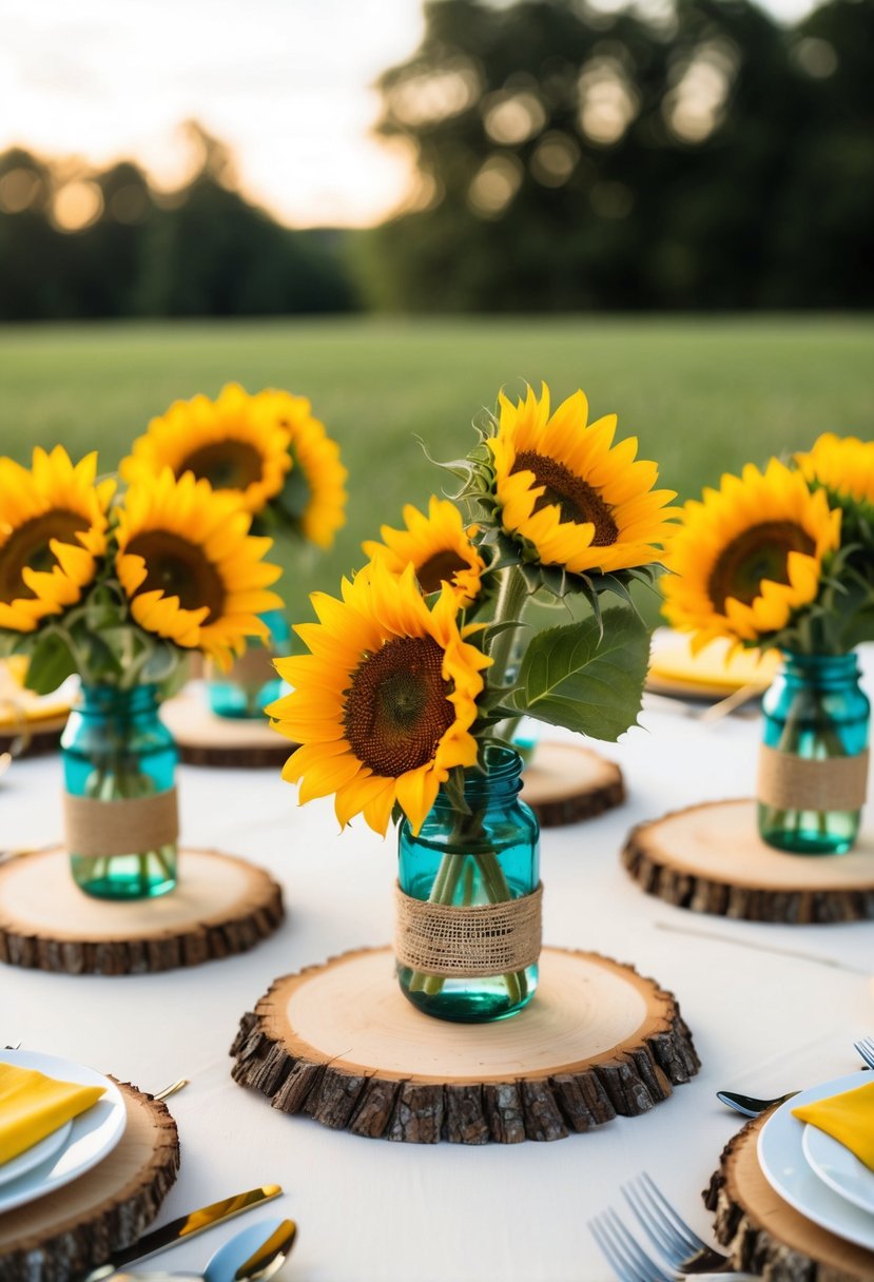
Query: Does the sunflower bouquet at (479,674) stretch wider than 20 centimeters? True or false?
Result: False.
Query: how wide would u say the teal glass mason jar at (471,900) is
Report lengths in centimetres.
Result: 7.0
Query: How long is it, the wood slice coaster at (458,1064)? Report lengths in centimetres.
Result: 22.8
